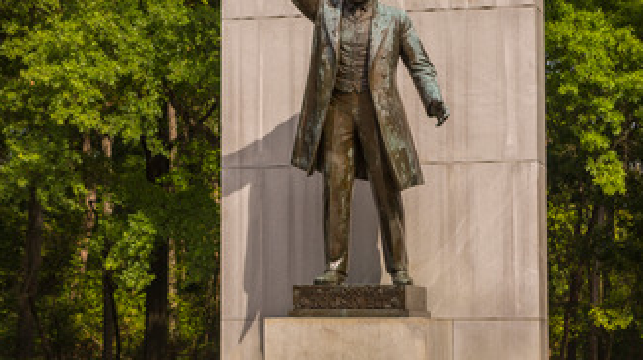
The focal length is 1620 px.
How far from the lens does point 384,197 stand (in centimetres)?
1704

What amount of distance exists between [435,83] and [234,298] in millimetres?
3957

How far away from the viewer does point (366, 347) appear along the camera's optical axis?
16.6 metres

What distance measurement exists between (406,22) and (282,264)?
3.46m

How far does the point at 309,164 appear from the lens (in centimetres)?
1708

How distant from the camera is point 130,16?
26.2 m

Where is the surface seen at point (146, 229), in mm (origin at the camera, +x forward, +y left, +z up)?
(26662, 2894, -814)

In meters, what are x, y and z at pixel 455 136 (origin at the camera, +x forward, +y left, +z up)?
(18.57, -1.52, 0.49)

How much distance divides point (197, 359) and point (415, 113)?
25.9 metres

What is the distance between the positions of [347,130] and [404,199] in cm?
189

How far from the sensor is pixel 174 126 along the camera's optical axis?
31.9 meters

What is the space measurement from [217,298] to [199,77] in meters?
15.7

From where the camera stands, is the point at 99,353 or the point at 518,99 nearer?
the point at 518,99

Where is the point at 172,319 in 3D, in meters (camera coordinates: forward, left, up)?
(41.52, 3.85, -3.60)

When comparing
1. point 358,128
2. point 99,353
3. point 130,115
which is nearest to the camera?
point 358,128

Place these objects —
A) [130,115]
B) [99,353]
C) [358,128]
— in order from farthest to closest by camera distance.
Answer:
[99,353] → [130,115] → [358,128]

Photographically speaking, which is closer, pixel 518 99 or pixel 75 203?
pixel 518 99

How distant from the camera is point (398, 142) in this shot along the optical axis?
1694 centimetres

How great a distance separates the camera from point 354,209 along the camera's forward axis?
18366 mm

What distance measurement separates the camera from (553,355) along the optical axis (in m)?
59.8

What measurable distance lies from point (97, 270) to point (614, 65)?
14398mm

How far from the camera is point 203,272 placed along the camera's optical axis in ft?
89.0

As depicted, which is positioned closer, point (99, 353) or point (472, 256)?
point (472, 256)
